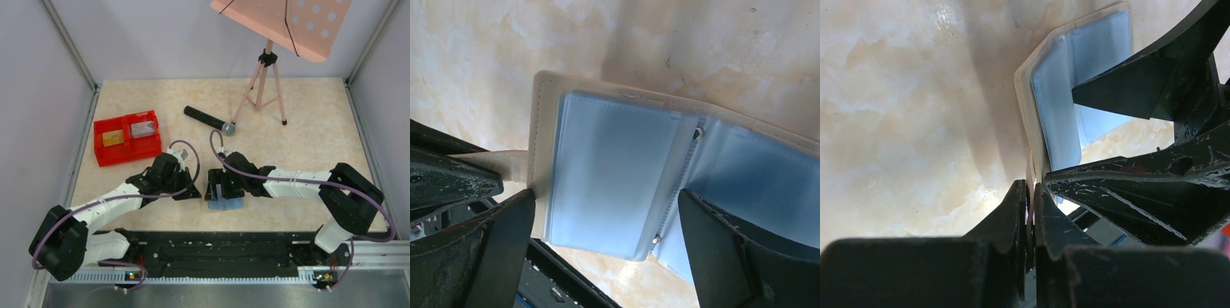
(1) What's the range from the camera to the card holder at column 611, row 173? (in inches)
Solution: 5.3 in
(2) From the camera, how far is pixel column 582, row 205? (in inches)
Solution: 5.7 in
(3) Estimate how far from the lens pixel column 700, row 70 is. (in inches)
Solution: 5.0 in
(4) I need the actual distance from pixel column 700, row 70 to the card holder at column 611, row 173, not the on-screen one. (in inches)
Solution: 2.5 in
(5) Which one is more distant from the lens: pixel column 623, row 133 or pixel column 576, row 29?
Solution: Pixel column 576, row 29
